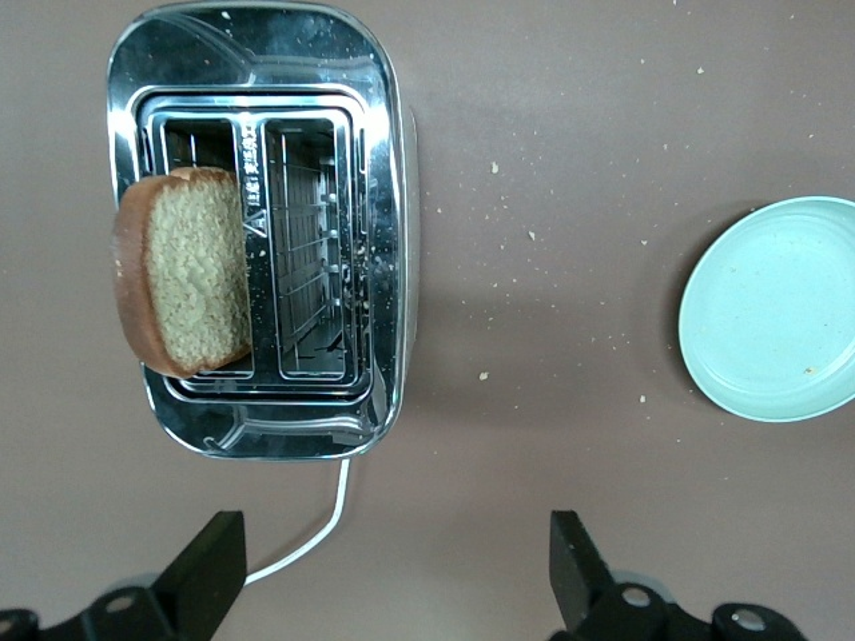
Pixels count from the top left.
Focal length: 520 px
To push the toaster at (x=271, y=92) off the nearer of the photo's left and right edges, which side of it do I poke, right or left?
right
Would a gripper entering from the left border of the photo reach the mint-green plate at (x=767, y=310) sooner than one entering from the right border?
no
Coming at the toaster at (x=271, y=92) from the side nearest the gripper: is that from the right or left in the image?
right
